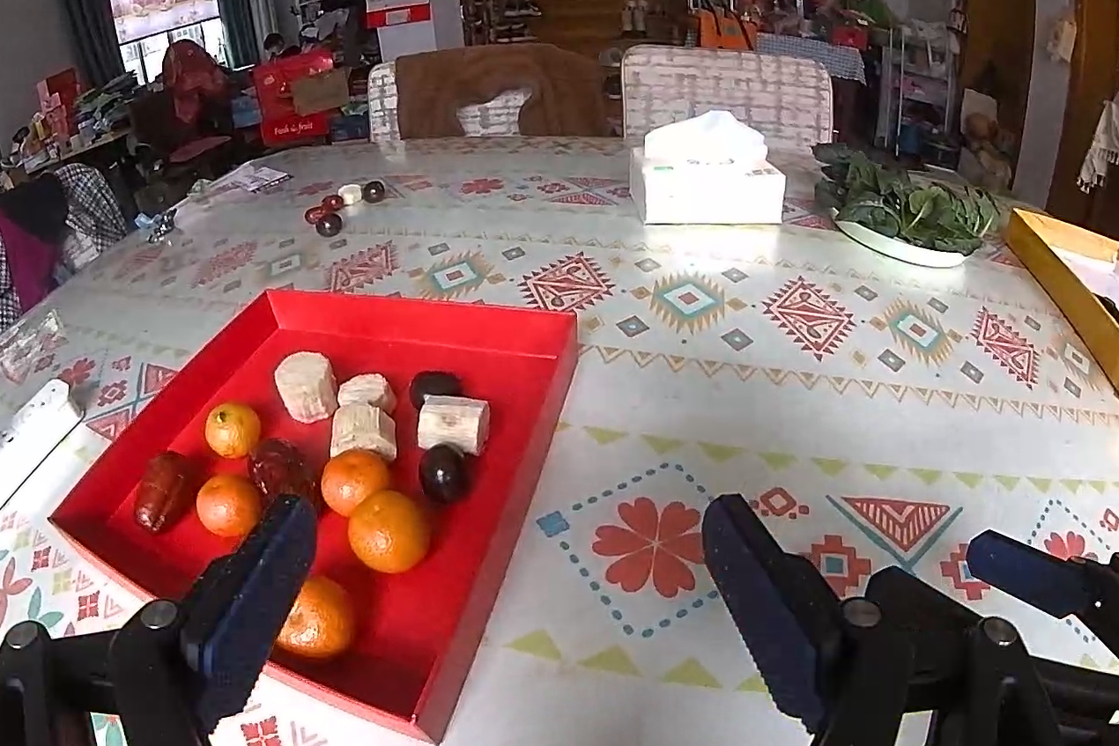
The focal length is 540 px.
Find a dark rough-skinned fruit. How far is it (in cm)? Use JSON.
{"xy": [441, 465], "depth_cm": 24.2}
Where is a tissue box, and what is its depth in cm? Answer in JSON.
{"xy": [671, 191], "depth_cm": 45.9}
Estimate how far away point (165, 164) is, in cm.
275.0
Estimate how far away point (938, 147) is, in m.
2.669
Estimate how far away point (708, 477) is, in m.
0.251
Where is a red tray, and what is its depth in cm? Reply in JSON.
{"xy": [403, 672], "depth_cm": 18.2}
